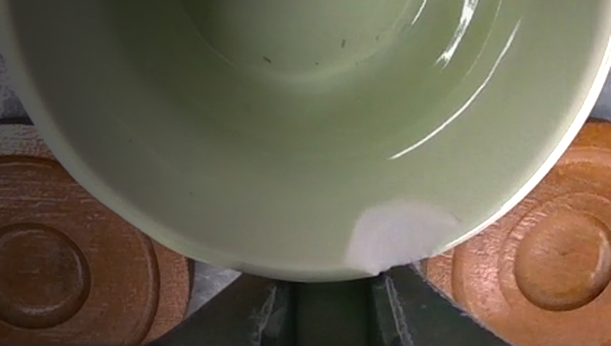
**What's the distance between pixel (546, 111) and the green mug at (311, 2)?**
Roughly 64 mm.

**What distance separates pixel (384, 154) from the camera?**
Roughly 117 mm.

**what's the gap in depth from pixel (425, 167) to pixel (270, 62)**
Roughly 34 mm.

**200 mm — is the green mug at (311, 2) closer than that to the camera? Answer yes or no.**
Yes.

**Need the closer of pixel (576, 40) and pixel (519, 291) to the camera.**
Pixel (576, 40).

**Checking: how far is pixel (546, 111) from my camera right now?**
Roughly 94 mm.

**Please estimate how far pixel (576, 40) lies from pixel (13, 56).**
Roughly 80 mm.

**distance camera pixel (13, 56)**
Roughly 88 mm.

